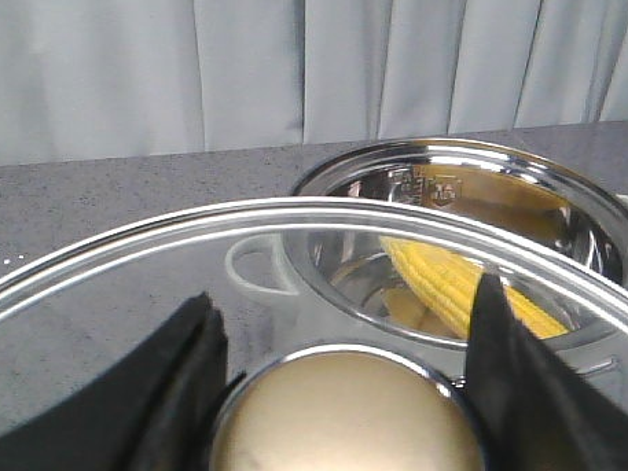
> Which has the larger distance to the camera, the spot at (13, 122) or the spot at (393, 306)?
the spot at (13, 122)
> Which has the larger distance to the camera, the spot at (231, 14) or the spot at (533, 175)?
the spot at (231, 14)
> Which has the larger distance to the camera, the spot at (437, 275) or the spot at (131, 154)?
the spot at (131, 154)
